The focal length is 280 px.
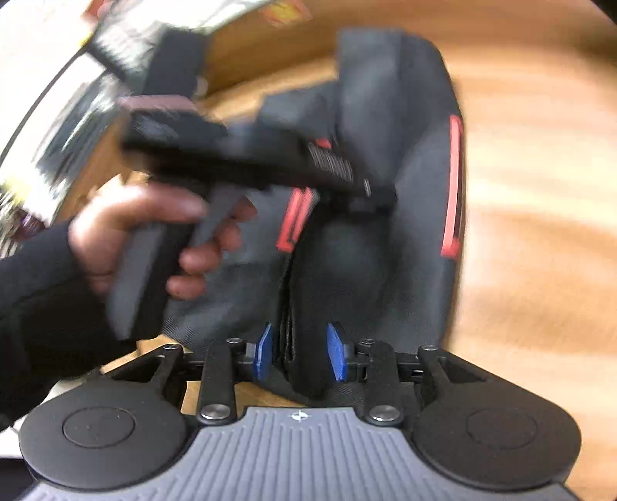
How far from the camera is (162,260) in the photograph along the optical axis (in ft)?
0.473

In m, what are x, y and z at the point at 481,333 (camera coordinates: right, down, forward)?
(0.111, 0.038, 0.148)

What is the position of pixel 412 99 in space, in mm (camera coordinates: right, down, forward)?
(99, -145, 207)

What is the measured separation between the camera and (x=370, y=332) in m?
0.176

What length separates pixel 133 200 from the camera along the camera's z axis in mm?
134

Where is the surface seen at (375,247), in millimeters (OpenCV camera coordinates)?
(53, -15, 194)

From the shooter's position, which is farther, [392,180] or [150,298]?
[392,180]

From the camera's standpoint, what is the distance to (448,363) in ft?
0.275

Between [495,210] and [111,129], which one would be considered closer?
[495,210]

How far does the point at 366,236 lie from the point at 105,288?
17.6cm

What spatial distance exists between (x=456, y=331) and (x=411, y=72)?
0.714 feet

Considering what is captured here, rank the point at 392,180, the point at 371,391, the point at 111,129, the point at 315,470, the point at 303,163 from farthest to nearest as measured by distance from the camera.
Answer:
the point at 111,129 > the point at 392,180 > the point at 303,163 > the point at 371,391 > the point at 315,470

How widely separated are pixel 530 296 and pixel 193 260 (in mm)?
199

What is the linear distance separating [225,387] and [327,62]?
1.611ft

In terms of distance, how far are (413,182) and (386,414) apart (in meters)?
0.182

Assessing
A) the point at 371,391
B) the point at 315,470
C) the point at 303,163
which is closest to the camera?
the point at 315,470

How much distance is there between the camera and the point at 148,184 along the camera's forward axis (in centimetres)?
13.4

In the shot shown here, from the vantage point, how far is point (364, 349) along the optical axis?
102 millimetres

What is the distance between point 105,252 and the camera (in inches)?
5.80

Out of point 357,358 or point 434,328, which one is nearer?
point 357,358

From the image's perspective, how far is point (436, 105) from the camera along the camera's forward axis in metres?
0.203

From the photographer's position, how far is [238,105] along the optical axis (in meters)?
0.480

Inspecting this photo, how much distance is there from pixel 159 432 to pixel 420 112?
264 mm
